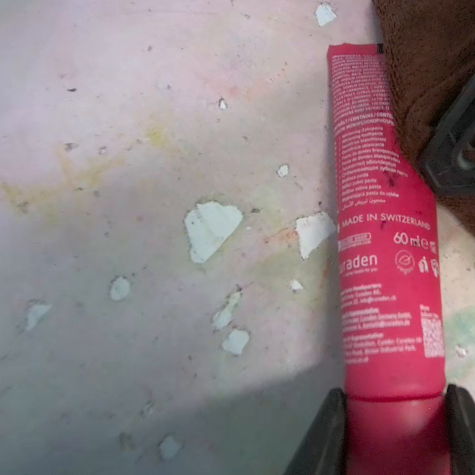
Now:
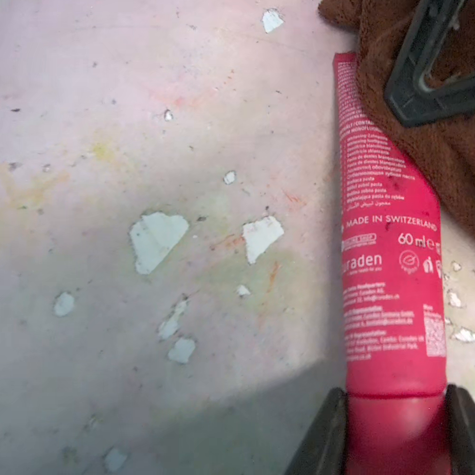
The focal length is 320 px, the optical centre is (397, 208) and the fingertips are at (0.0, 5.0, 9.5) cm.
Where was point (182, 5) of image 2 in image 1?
out of view
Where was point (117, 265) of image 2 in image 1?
[172, 252]
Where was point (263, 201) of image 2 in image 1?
[316, 197]
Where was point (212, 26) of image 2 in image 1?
[266, 17]
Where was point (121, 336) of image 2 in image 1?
[176, 324]
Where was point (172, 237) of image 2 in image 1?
[226, 227]
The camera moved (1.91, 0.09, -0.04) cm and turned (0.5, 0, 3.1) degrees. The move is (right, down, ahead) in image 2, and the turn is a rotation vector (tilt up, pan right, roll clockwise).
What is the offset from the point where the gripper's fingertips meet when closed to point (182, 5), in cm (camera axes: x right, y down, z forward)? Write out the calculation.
In image 1: out of view, so can't triangulate
Estimated depth ~ 13.7 cm
Right of the camera ~ -9.2 cm
Down from the camera ~ -8.2 cm
From the fingertips = (right, down, depth) - fingertips = (-9.2, -8.2, 13.7) - (0.0, 5.0, 9.5) = (-9.2, -13.2, 4.2) cm
Would the fingertips close on that exact spot? no
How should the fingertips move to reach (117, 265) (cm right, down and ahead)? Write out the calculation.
In image 1: (172, 252)
Lens distortion: small
Without the rotation = (172, 252) rotated by (-0.5, 0, -3.1) degrees = (174, 267)
Shift in x = 174 - 117 = 57 px
Pixels from centre = 174 - 397 = -223 px
Depth = (focal length * move right - pixels from centre * move ahead) / shift = (320 * 1.91 - (-223) * (-0.04)) / 57 = (611.2 - 8.92) / 57 = 602.28 / 57 = 10.6 cm
Right of the camera ~ -9.3 cm
Down from the camera ~ 1.7 cm
From the fingertips = (right, down, depth) - fingertips = (-9.3, 1.7, 10.6) - (0.0, 5.0, 9.5) = (-9.3, -3.3, 1.1) cm
Would the fingertips close on that exact spot? no
